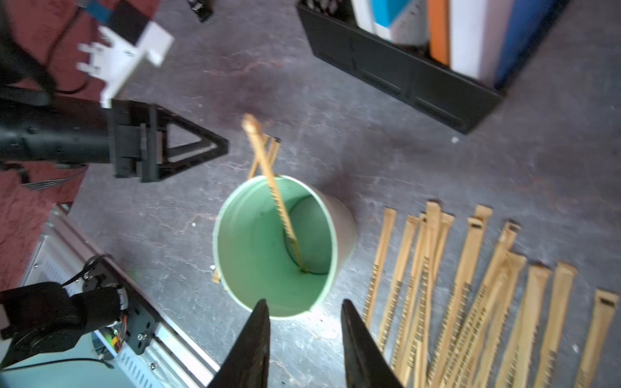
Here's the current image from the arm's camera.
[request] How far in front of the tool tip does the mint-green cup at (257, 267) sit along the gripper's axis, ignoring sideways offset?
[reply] 4.2 inches
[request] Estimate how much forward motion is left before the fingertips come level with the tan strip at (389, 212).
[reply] 7.4 inches
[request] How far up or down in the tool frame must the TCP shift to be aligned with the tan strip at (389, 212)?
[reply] down 2.6 inches
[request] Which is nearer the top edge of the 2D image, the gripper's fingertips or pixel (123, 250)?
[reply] pixel (123, 250)
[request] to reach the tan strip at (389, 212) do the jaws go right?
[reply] yes
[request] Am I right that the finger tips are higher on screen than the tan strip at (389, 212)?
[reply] no
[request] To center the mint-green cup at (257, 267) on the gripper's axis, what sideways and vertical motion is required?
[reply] left 2.1 inches and down 3.1 inches
